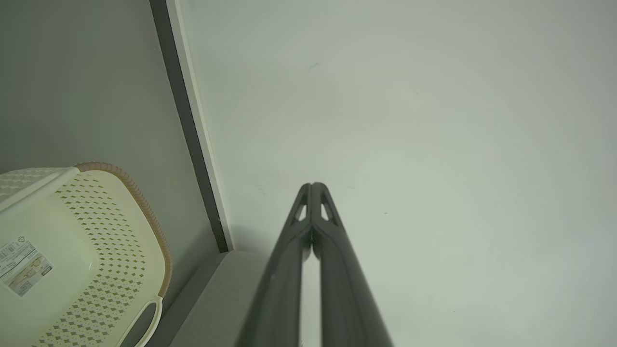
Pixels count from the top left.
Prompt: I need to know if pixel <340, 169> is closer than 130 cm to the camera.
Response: Yes

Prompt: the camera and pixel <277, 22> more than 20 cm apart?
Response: Yes

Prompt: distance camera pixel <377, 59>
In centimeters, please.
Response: 44.1 cm

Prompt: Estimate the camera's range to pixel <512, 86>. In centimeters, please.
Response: 40.3 cm

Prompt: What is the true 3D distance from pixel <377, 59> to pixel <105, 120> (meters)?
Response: 0.519 m

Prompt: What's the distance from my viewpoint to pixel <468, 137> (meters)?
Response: 0.459 m

